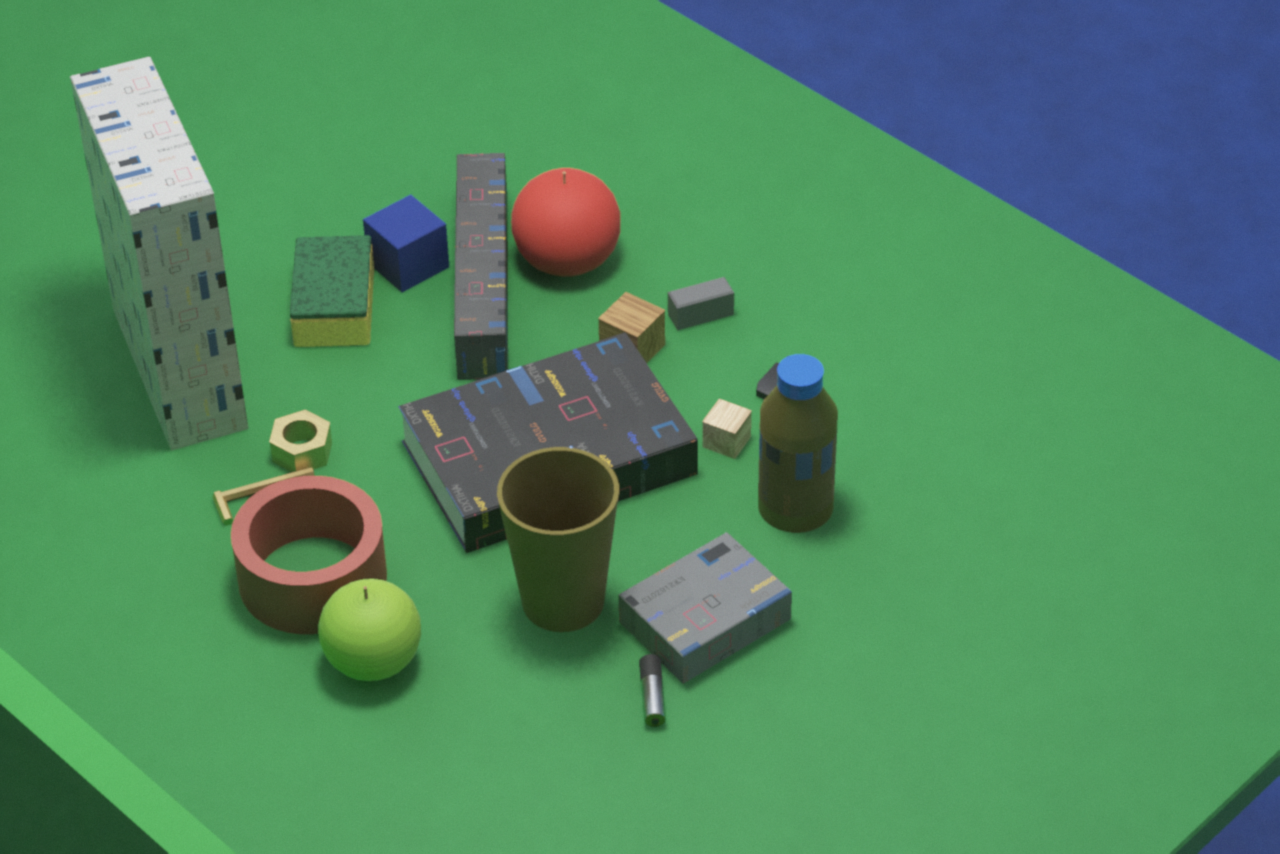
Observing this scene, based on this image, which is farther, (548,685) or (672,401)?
(672,401)

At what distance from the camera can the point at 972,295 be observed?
7.126 ft

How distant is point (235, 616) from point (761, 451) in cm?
36.6

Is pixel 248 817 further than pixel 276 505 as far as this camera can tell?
No

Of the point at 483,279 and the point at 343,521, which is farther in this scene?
the point at 483,279

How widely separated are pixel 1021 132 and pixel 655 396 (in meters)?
1.496

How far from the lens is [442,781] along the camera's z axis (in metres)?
1.855

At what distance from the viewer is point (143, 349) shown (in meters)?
2.054

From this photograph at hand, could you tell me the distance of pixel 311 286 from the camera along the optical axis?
7.011 ft

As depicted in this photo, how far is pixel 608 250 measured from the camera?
2165 millimetres

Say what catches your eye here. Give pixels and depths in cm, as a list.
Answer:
- sponge (332, 291): 213.3 cm
- cup (571, 556): 187.9 cm

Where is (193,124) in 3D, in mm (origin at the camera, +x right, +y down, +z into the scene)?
(-351, -238, 2326)

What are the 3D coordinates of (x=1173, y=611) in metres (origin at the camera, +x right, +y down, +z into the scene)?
(0.352, 0.122, 1.949)

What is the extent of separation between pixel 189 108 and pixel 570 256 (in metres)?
0.383

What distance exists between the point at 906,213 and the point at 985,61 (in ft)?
4.424

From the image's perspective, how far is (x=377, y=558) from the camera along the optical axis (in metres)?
1.942

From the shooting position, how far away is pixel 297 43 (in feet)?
7.869

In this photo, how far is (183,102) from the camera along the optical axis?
92.34 inches
